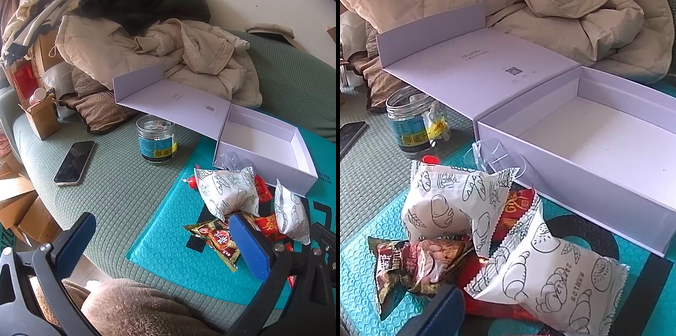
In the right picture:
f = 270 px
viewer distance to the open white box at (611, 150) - 0.327 meters
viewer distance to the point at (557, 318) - 0.153 meters
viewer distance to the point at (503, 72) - 0.363 meters
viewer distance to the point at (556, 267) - 0.159 meters
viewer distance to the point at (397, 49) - 0.387 meters
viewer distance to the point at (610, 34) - 0.432 meters
